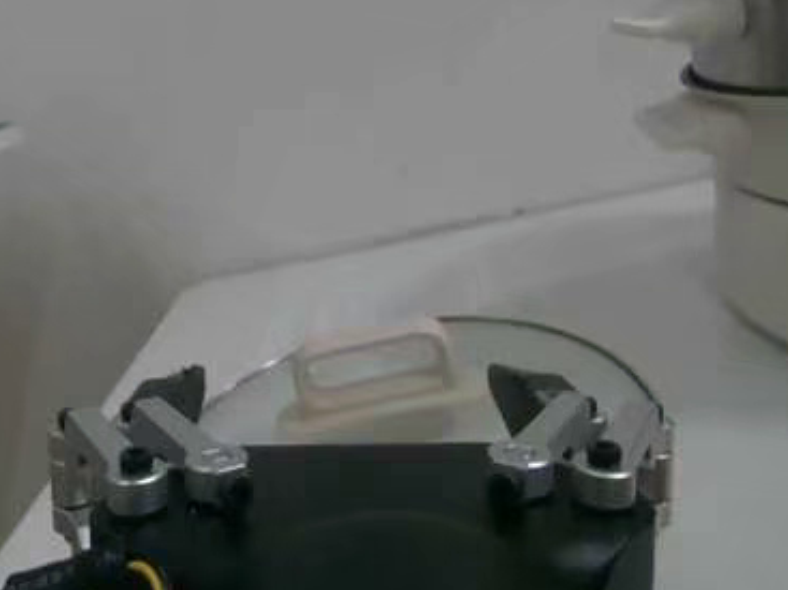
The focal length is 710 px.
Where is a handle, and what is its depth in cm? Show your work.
Position in the image: (694, 18)
Endpoints: (612, 23), (745, 16)
Size in pixels = √((745 − 612)² + (23 − 16)²) = 133 px
Physical size ≈ 6.6 cm
Depth = focal length × physical size / size in pixels = 710 × 6.6 / 133 = 35.2 cm
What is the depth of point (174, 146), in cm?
74.2
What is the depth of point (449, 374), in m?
0.378
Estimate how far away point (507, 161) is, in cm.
70.6
